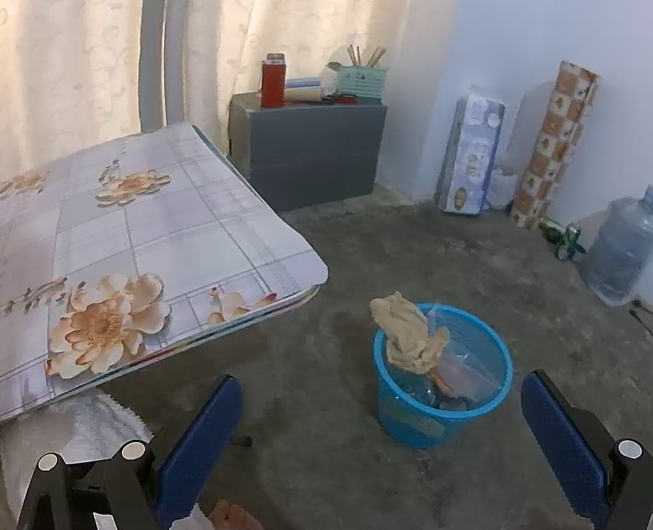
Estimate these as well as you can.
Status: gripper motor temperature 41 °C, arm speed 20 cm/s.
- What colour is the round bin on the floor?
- Bright blue
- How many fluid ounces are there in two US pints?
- 32 fluid ounces
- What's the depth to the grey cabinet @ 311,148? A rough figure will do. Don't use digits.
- One hundred ten centimetres.
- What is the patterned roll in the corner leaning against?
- The white wall
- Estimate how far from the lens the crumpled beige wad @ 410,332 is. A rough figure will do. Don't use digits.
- Fifty-three centimetres.
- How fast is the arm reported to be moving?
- 20 cm/s
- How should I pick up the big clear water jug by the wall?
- Keep it upright and use both hands
